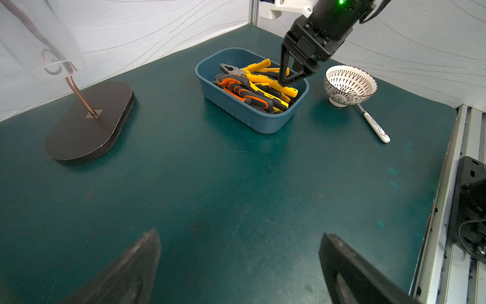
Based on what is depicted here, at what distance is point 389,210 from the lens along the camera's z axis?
0.280 m

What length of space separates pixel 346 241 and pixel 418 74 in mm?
514

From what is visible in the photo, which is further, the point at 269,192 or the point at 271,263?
the point at 269,192

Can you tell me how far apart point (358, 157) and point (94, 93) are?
1.929 feet

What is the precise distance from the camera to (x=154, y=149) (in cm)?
33.2

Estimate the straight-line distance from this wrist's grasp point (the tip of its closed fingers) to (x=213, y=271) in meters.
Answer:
0.171

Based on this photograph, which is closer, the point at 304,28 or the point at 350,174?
the point at 304,28

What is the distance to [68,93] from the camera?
416 millimetres

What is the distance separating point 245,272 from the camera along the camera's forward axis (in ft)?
0.742

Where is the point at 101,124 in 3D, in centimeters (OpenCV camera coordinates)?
(-27.5, -4.1, 33.8)

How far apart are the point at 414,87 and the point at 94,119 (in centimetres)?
82.2

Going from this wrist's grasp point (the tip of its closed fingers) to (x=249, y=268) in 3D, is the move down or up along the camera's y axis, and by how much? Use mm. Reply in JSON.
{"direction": "down", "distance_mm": 103}

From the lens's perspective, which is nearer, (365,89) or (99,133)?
(99,133)

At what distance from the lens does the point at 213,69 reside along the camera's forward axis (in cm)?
43.6

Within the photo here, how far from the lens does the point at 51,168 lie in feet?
0.987

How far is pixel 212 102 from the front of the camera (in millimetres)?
416

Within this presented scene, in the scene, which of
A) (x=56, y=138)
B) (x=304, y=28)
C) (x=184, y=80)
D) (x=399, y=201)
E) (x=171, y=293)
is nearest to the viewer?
(x=171, y=293)

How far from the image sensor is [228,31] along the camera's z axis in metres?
0.673

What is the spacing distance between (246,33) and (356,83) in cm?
44.0

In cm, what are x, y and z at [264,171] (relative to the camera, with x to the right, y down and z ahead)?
(4.4, 4.1, 31.5)

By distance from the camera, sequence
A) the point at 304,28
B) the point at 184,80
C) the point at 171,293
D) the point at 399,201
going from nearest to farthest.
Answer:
the point at 171,293
the point at 304,28
the point at 399,201
the point at 184,80

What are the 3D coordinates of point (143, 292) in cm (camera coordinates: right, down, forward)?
(-4.6, 6.6, 8.2)

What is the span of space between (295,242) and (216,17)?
69.5 cm

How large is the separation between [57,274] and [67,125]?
0.819 ft

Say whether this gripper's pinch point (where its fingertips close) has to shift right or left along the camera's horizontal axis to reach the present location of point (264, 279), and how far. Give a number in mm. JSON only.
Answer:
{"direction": "right", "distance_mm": 32}

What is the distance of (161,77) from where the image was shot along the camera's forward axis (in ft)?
1.537

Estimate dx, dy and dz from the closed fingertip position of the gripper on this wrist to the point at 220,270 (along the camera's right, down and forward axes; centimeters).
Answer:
(-2.7, 10.4, 13.2)
